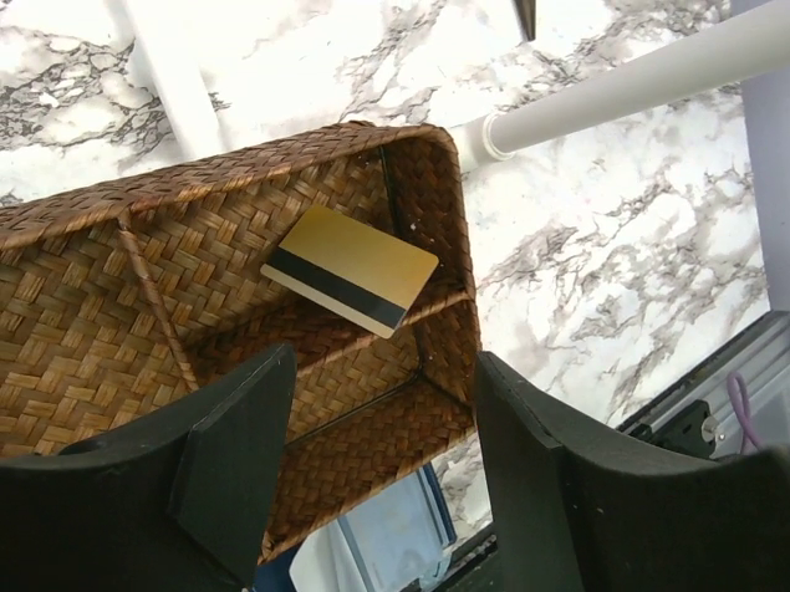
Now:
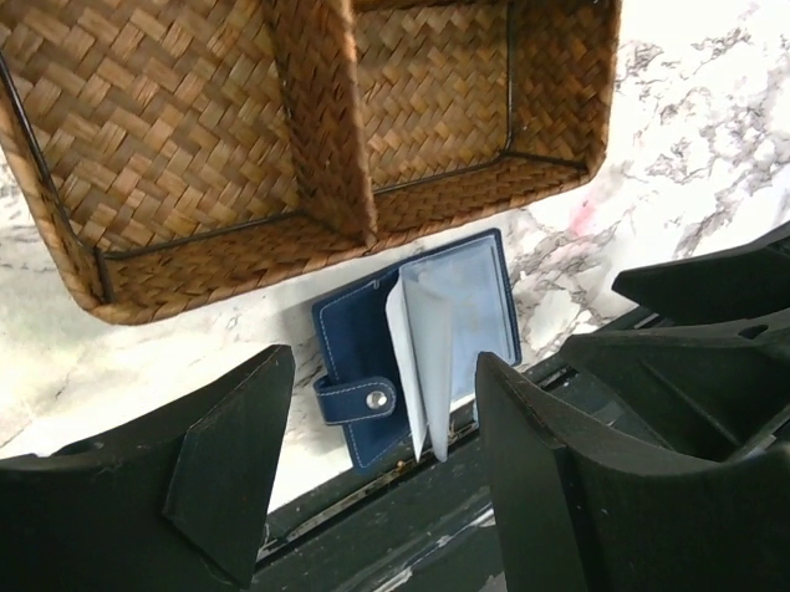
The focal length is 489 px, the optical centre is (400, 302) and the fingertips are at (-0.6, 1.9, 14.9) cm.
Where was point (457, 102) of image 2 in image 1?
[364, 350]
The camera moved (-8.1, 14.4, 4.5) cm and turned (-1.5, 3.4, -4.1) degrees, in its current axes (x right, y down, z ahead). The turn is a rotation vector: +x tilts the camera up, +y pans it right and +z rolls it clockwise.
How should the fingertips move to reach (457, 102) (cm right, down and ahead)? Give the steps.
Match in image 1: (364, 350)
Lens distortion: small
With the camera's turn undone = (364, 350) rotated by (1.5, -3.4, 4.1) degrees = (332, 334)
Disparity in y = 334 - 102 = 232 px
Pixels from centre = 334 - 302 = 32 px
Depth = (focal length * move down - pixels from centre * move ahead) / disparity = (489 * 14.4 - 32 * 4.5) / 232 = (7041.6 - 144) / 232 = 6897.6 / 232 = 29.7 cm
Right of the camera = (x - centre x) * depth / focal length = (457 - 400) * 29.7 / 489 = 3.5 cm
Down from the camera = (y - centre y) * depth / focal length = (102 - 302) * 29.7 / 489 = -12.1 cm
Offset = (right, down, depth) - fingertips = (3.5, -12.1, 29.7) - (-0.6, 1.9, 14.9) = (4.1, -14.0, 14.8) cm
Would closing now pinch that exact spot? no
